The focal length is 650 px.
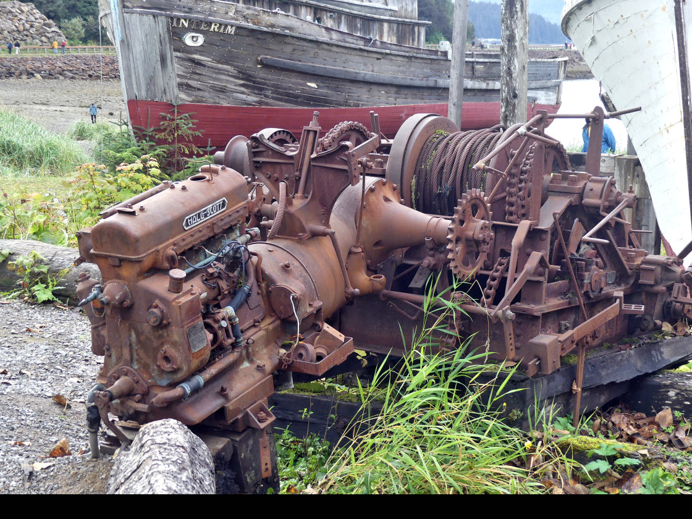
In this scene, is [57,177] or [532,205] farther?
[57,177]

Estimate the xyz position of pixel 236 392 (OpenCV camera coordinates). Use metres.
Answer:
(-0.53, 0.65, 3.19)

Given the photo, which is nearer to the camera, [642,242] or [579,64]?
[642,242]

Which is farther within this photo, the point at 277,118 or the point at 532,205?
the point at 277,118

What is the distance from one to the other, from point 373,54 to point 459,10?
472 centimetres

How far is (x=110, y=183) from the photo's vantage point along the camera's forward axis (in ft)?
25.5

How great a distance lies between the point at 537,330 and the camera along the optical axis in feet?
14.0

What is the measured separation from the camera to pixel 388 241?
14.4 feet

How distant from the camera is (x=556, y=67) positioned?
56.4ft

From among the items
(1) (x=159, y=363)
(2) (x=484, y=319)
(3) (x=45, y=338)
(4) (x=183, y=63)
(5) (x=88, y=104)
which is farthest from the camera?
(5) (x=88, y=104)

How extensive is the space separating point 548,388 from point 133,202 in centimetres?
292

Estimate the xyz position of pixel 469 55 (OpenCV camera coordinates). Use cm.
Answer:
(300, -495, 1577)

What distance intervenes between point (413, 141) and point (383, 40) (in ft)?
39.3

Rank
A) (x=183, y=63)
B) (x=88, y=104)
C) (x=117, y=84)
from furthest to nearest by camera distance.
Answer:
(x=117, y=84) → (x=88, y=104) → (x=183, y=63)

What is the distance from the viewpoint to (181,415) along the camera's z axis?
9.78ft

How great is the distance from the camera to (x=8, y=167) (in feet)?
35.8

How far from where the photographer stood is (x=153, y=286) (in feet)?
9.61

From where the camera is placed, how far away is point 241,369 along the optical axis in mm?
3300

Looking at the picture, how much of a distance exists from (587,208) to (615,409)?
1.62 metres

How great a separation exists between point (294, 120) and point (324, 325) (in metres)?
9.12

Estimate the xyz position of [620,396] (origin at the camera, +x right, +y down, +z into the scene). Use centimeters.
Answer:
(218, 109, 517)

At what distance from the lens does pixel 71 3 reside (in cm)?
3143

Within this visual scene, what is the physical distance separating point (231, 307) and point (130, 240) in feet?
1.96
